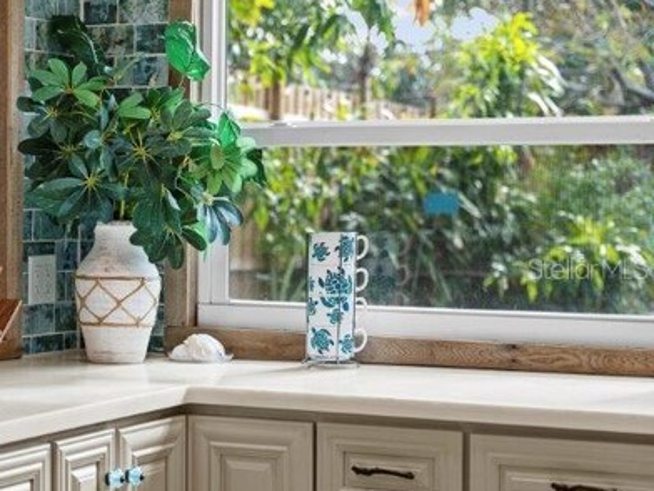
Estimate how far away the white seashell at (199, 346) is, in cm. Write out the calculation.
Endpoints: (168, 355), (231, 355)
Real size ≈ 15.8 cm
Size in pixels = 231 − 168 = 63 px
Focal length ≈ 1660 px
Depth = focal length × real size ÷ size in pixels = 1660 × 15.8 ÷ 63 = 416.3 cm
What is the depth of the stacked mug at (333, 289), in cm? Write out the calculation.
Endpoints: (338, 231), (336, 364)
Real size ≈ 32.2 cm
Size in pixels = √((338 − 336)² + (364 − 231)²) = 133 px
Depth = focal length × real size ÷ size in pixels = 1660 × 32.2 ÷ 133 = 401.9 cm
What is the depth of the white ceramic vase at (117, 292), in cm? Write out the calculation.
Endpoints: (117, 221), (117, 363)
Real size ≈ 35.3 cm
Size in pixels = 363 − 221 = 142 px
Depth = focal length × real size ÷ size in pixels = 1660 × 35.3 ÷ 142 = 412.7 cm
